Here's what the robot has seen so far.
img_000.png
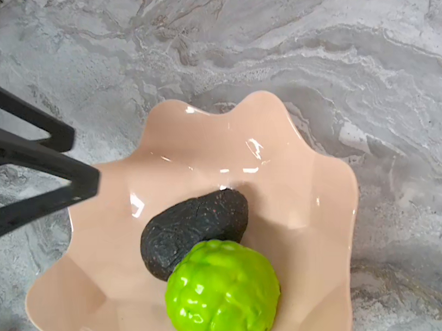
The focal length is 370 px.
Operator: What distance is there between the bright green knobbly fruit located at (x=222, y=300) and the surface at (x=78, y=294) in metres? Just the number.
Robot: 0.141
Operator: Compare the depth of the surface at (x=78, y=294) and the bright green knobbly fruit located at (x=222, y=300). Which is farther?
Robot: surface at (x=78, y=294)
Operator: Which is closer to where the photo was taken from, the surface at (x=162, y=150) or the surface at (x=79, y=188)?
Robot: surface at (x=79, y=188)
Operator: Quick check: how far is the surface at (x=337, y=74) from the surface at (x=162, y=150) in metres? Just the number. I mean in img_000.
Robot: 0.181
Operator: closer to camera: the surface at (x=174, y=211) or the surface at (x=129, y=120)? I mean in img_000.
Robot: surface at (x=174, y=211)
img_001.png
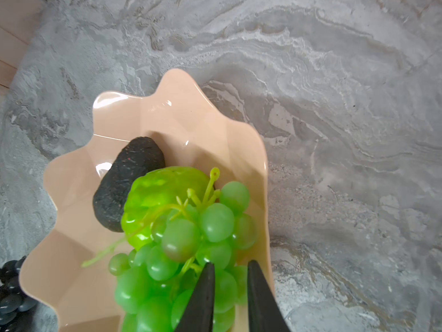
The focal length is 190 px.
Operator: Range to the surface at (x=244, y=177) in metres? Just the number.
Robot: 0.144
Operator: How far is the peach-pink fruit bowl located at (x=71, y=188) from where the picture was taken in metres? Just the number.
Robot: 0.221
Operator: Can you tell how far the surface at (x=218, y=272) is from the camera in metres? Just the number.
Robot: 0.107
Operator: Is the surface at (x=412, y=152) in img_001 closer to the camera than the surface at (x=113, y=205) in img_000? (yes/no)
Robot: Yes.
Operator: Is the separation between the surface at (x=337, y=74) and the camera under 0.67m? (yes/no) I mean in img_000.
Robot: Yes.
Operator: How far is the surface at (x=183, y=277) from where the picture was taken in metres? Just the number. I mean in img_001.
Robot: 0.110
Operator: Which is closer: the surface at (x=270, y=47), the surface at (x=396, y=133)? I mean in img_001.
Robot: surface at (x=396, y=133)
